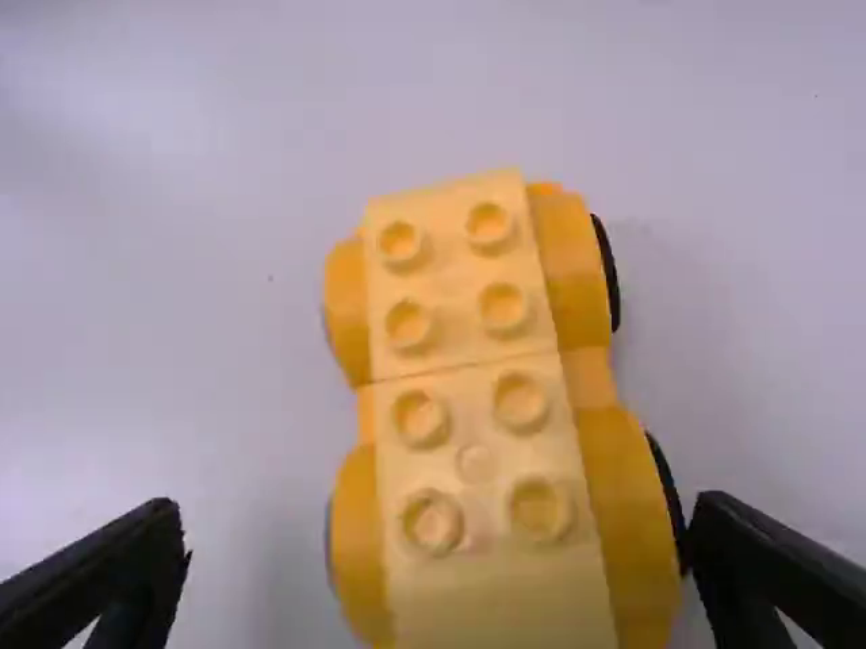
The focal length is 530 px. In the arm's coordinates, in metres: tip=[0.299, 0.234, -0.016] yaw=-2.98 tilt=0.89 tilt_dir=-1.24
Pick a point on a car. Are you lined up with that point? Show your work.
Car: at (472, 404)
Where the gripper would land if lowered vertically: (438, 525)
Error right in the image ~ 0.009 m
Error up in the image ~ 0.018 m
Image right, in the arm's axes = (cos(yaw), sin(yaw)) = (cos(-2.98), sin(-2.98)) = (-0.987, -0.161)
Image up, in the arm's axes = (-sin(yaw), cos(yaw)) = (0.161, -0.987)
Move = error right * image right + error up * image up = 0.009 * (-0.987, -0.161) + 0.018 * (0.161, -0.987) = (-0.006, -0.019) m
Target = tip + move = (0.299, 0.234) + (-0.006, -0.019) = (0.293, 0.215) m
Length of the move = sqrt((-0.006)**2 + (-0.019)**2) = 0.01992 m
Lined up (within 0.02 m)? 0.01992 < 0.02, so yes
